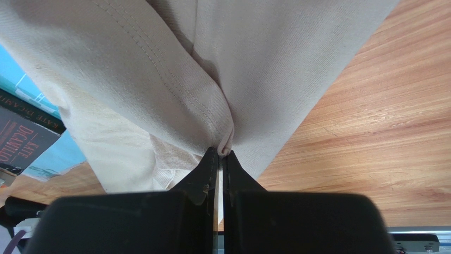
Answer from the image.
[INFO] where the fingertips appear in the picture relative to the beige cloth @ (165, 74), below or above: Below
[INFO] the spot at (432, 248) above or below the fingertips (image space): Below
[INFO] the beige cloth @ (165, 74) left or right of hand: Left
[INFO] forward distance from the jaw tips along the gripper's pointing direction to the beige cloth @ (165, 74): 3 cm
